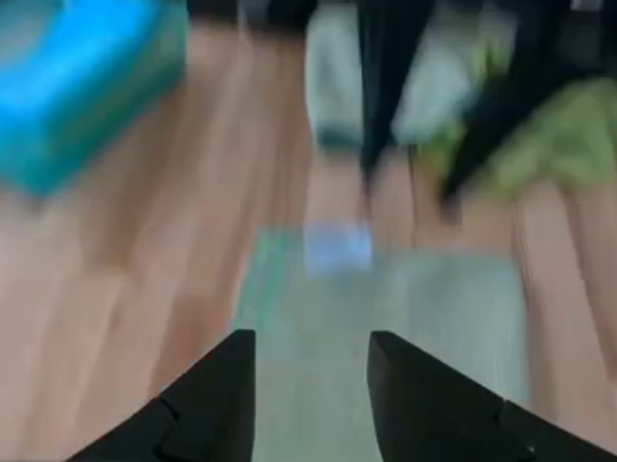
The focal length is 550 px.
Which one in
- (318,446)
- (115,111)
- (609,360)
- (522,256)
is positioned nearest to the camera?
(318,446)

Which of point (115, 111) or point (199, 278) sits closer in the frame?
point (199, 278)

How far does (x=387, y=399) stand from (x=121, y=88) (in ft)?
1.600

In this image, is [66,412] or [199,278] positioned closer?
[66,412]

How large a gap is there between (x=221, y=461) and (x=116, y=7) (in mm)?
558

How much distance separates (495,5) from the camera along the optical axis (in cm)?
22.4

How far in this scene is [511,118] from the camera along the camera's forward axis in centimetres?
22.9

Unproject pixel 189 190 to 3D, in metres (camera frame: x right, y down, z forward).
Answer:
(-0.107, -0.035, 0.482)

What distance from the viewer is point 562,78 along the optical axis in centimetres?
21.5

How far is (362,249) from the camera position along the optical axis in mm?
445

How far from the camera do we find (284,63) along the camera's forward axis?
62.2 cm

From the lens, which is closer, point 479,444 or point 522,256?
point 479,444

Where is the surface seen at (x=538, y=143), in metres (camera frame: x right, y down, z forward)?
(0.203, -0.077, 0.503)

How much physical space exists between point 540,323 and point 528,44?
0.247 m

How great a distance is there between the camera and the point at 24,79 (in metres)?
0.471

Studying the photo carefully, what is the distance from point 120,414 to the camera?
34.0 centimetres

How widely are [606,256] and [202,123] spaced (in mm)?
379

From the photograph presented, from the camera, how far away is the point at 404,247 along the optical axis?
44.9 centimetres

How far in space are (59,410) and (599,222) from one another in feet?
1.469

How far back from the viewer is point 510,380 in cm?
37.3

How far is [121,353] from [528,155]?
1.256 feet

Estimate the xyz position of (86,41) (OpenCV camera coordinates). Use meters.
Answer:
(-0.206, -0.175, 0.500)

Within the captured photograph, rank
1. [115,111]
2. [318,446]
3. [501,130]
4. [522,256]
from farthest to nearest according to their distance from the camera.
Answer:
1. [115,111]
2. [522,256]
3. [318,446]
4. [501,130]
